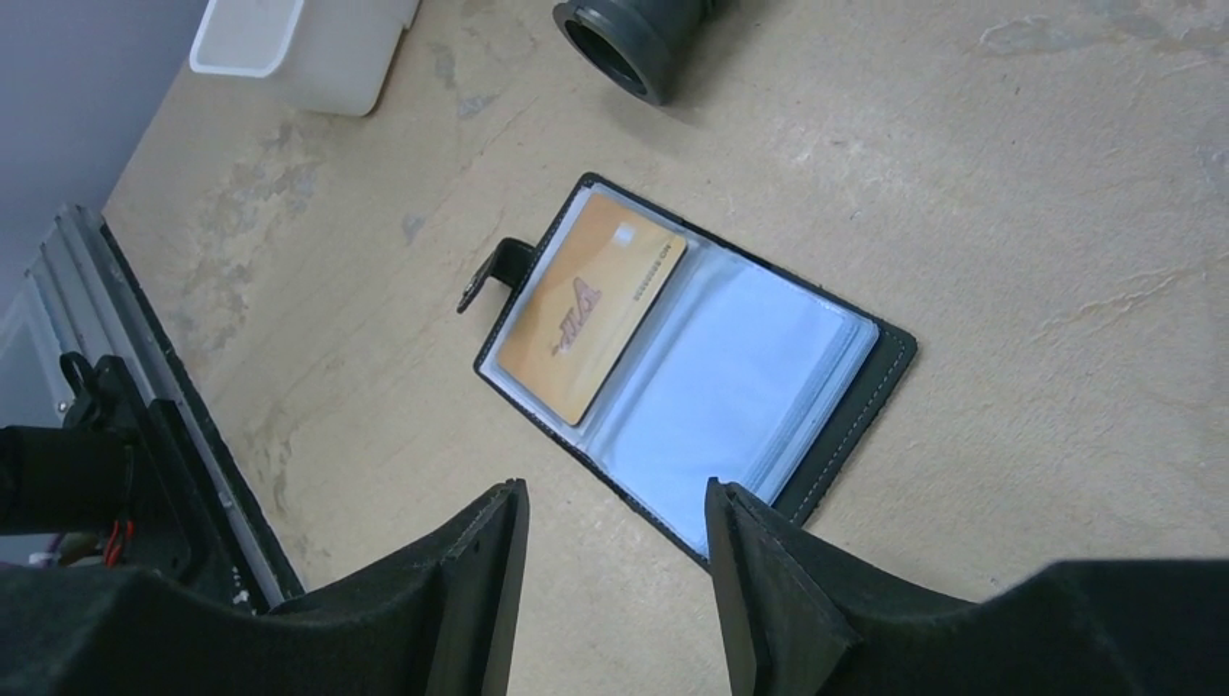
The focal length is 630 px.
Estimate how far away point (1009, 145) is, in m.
0.202
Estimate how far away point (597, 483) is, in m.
0.252
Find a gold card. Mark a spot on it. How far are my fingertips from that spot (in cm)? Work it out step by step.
Where the fingertips would meet: at (617, 468), depth: about 14.8 cm
Gold card: at (621, 253), depth: about 25.7 cm
Forward = object depth - fingertip depth = 25.7 - 14.8 = 10.9 cm
Right of the fingertips: about 0.0 cm
Down from the fingertips: about -6.8 cm
Total distance = sqrt(forward^2 + right^2 + down^2) = sqrt(10.9^2 + 0.0^2 + (-6.8)^2) = 12.8 cm
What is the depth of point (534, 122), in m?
0.304
